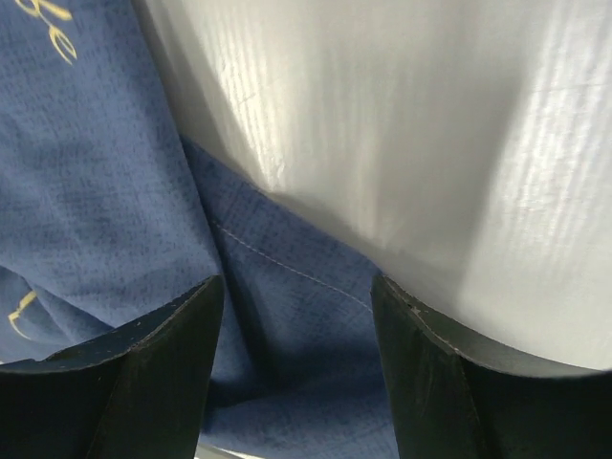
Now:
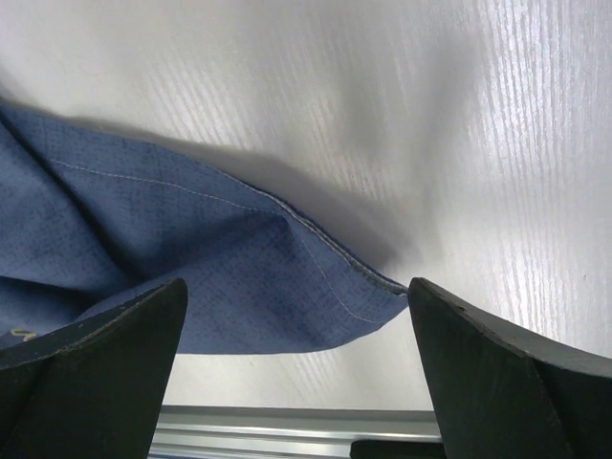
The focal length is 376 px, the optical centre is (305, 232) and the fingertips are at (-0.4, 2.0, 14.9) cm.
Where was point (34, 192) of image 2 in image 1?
[202, 269]
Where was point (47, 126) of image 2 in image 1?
[241, 193]
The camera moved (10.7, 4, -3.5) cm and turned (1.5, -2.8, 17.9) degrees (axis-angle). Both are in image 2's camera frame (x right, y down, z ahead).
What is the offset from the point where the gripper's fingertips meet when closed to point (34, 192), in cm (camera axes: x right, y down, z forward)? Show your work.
In image 1: (202, 269)
Lens distortion: small
Corrected for the turn = (202, 269) rotated by (-1.5, 2.8, -17.9) degrees = (239, 305)
Parallax in x = 239 - 34 = 205 px
Pixels from centre = 239 - 305 = -66 px
Depth = (focal length * move right - pixels from centre * move ahead) / parallax = (376 * 10.7 - (-66) * (-3.5)) / 205 = (4023.2 - 231) / 205 = 3792.2 / 205 = 18.5 cm
Right of the camera: about -13.5 cm
Down from the camera: about -2.0 cm
Offset = (right, down, depth) - fingertips = (-13.5, -2.0, 18.5) - (-0.4, 2.0, 14.9) = (-13.1, -4.0, 3.6) cm
Would the fingertips close on that exact spot? no
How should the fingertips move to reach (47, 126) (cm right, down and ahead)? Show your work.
In image 1: (241, 193)
Lens distortion: small
Corrected for the turn = (241, 193) rotated by (-1.5, 2.8, -17.9) degrees = (252, 222)
Parallax in x = 252 - 47 = 205 px
Pixels from centre = 252 - 305 = -53 px
Depth = (focal length * move right - pixels from centre * move ahead) / parallax = (376 * 10.7 - (-53) * (-3.5)) / 205 = (4023.2 - 185.5) / 205 = 3837.7 / 205 = 18.7 cm
Right of the camera: about -13.1 cm
Down from the camera: about -5.4 cm
Offset = (right, down, depth) - fingertips = (-13.1, -5.4, 18.7) - (-0.4, 2.0, 14.9) = (-12.7, -7.4, 3.8) cm
Would the fingertips close on that exact spot? no
